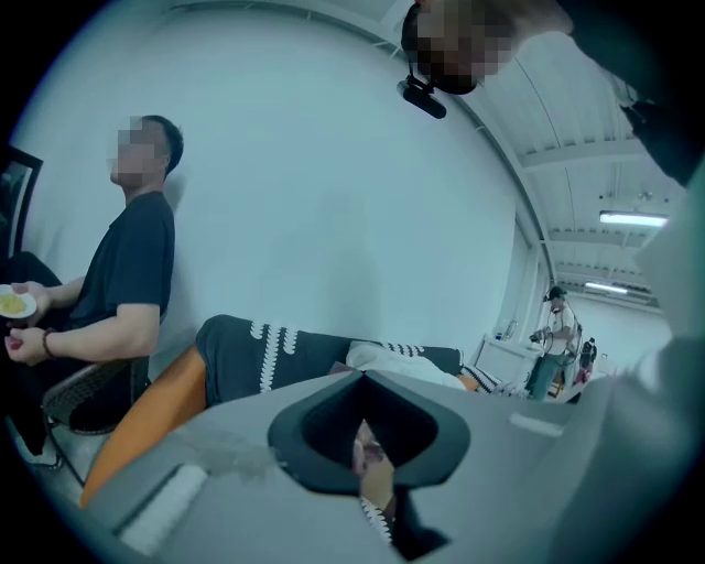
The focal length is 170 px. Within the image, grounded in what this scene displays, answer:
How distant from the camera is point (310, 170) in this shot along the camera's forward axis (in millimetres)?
571

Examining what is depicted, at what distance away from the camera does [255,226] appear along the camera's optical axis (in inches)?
20.54

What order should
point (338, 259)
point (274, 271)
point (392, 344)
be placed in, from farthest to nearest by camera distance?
point (392, 344) > point (338, 259) > point (274, 271)

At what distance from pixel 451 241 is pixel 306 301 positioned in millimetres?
893

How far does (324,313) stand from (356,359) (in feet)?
0.73

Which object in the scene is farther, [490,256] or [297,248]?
[490,256]

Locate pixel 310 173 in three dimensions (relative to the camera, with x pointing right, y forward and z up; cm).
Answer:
(-20.7, 57.4, 45.5)

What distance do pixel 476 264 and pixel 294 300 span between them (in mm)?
1225

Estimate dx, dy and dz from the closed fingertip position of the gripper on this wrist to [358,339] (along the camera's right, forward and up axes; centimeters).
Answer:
(-2.5, 63.0, -18.2)

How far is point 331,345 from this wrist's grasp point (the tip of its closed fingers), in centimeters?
57.6

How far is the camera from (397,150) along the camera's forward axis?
0.72m

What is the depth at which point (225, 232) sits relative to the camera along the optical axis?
0.48m

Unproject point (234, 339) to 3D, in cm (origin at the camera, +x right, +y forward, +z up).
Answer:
(-43.2, 47.1, -17.5)

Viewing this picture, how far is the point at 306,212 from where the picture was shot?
1.943ft

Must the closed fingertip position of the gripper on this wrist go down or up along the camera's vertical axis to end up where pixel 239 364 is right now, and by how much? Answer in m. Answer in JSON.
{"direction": "down", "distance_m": 0.202}

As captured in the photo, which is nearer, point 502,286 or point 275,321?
point 275,321

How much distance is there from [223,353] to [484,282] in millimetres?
1641

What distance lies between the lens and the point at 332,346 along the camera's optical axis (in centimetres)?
64.2

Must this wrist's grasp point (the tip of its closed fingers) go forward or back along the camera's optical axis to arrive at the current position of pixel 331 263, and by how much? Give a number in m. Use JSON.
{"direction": "forward", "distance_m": 0.548}

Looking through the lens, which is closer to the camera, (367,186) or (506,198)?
(367,186)

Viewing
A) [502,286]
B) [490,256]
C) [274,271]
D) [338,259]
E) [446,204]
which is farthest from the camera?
[502,286]

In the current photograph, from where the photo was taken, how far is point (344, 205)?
65.0 centimetres

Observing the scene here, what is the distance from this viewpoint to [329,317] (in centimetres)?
68.0

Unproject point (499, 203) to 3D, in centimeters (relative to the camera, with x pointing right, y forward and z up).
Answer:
(130.7, 123.0, 81.0)

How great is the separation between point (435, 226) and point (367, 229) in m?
0.44

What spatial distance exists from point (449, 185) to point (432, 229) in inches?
14.68

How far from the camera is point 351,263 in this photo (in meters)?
0.69
